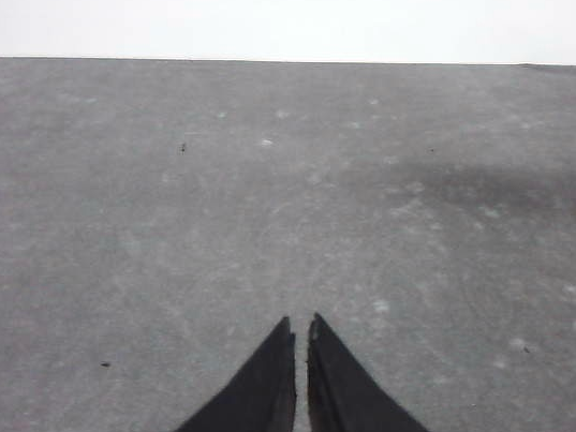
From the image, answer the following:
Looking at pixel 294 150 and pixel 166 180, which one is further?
pixel 294 150

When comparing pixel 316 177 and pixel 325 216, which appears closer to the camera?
pixel 325 216

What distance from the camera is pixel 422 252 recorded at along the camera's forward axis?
1.100 ft

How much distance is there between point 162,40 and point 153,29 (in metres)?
0.017

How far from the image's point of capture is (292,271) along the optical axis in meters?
0.315

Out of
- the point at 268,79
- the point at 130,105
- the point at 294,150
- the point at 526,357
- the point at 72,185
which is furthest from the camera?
the point at 268,79

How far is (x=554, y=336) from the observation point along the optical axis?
0.272 metres

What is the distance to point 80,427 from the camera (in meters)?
0.223

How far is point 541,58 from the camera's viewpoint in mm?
716

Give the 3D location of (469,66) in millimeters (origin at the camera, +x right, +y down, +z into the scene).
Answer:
(263, -216, 702)

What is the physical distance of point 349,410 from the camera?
0.083 metres

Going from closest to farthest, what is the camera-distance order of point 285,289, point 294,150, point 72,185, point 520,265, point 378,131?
1. point 285,289
2. point 520,265
3. point 72,185
4. point 294,150
5. point 378,131

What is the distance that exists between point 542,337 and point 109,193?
1.050 feet

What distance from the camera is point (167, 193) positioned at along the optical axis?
1.292ft

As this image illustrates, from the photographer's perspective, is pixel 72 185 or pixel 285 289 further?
pixel 72 185

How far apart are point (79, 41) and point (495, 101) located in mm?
552

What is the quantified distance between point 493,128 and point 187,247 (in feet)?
1.197

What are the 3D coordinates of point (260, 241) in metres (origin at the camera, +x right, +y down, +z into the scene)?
(-0.020, 0.018, 0.342)

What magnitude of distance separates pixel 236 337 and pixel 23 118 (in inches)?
15.11

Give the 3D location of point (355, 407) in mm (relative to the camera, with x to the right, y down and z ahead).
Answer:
(12, 33, 84)

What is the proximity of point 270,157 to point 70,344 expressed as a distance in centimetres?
24.7

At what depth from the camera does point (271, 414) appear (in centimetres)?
8.2

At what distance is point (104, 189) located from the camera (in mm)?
398
